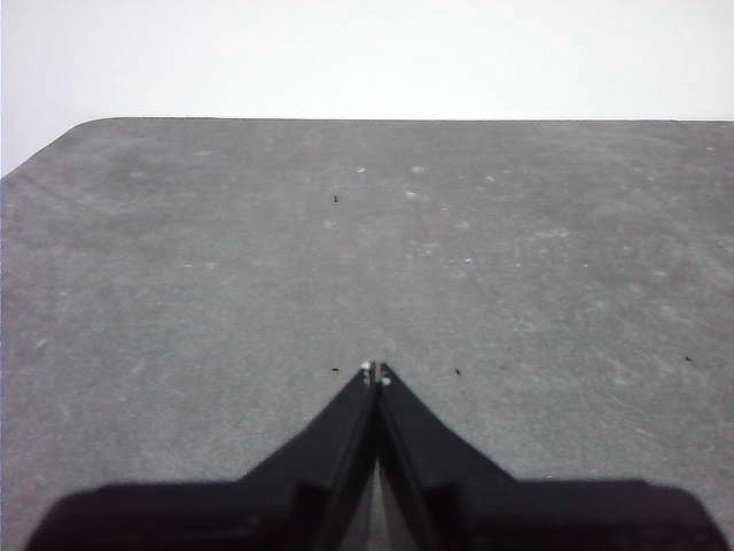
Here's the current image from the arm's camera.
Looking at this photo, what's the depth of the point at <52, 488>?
~0.237 m
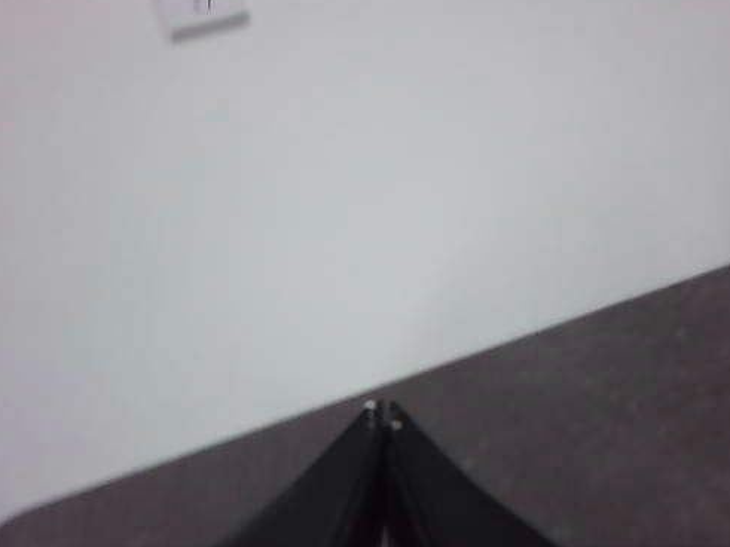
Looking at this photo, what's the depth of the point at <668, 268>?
~0.929 m
